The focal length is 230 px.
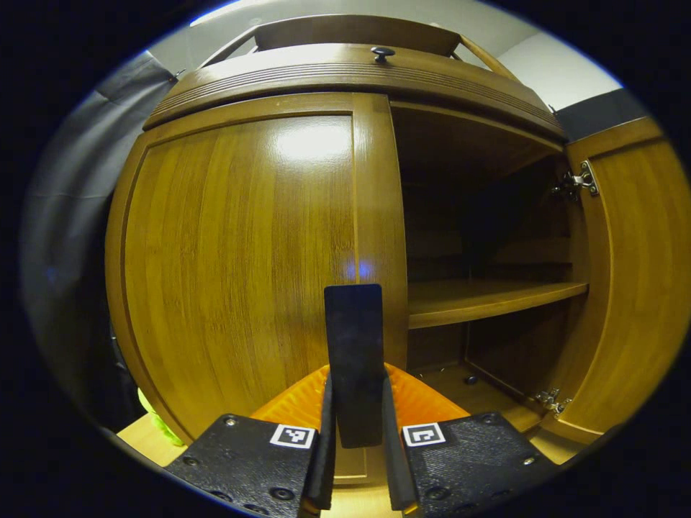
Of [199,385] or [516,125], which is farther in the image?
[516,125]

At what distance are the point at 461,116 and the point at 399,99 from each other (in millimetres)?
65

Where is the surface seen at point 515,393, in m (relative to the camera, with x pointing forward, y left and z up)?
(0.277, -0.323, -0.295)

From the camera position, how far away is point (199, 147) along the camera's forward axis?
0.450 ft

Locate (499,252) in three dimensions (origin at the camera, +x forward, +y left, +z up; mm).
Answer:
(364, -289, 16)

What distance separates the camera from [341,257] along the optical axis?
5.42 inches

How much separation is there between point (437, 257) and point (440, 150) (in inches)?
11.35

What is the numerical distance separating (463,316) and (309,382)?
12.4 cm

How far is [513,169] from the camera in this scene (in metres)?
0.271

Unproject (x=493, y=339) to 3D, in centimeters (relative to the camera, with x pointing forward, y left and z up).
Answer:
(39.0, -31.5, -19.7)

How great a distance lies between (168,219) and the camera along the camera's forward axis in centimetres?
13.1

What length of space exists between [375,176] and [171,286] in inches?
6.51

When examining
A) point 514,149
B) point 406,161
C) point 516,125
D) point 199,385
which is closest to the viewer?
point 199,385

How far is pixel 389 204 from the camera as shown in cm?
14.1

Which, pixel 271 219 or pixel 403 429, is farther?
pixel 271 219

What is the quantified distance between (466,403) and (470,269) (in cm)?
33.4

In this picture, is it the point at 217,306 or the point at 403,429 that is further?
the point at 217,306

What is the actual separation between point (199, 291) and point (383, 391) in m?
0.131

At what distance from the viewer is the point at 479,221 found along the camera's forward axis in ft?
1.374

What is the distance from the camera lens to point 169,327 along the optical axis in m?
0.126

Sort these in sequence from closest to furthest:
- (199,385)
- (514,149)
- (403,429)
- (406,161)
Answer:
(403,429)
(199,385)
(514,149)
(406,161)

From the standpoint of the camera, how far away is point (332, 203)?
0.140 metres

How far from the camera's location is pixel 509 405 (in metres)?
0.261
